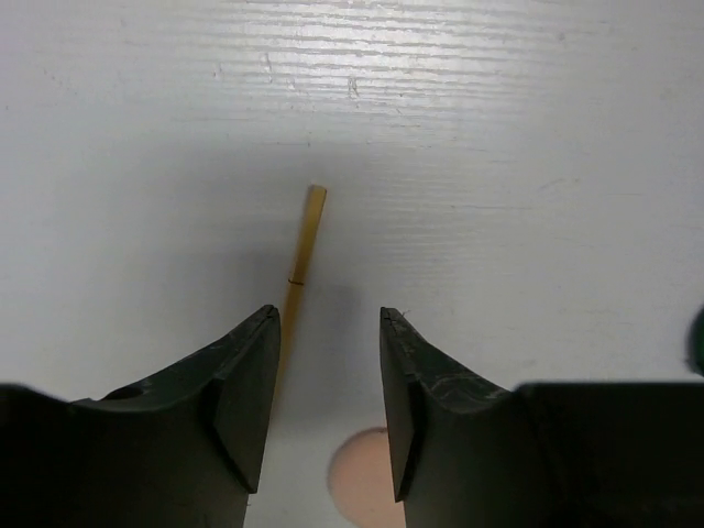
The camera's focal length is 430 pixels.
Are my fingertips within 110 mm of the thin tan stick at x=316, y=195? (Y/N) Y
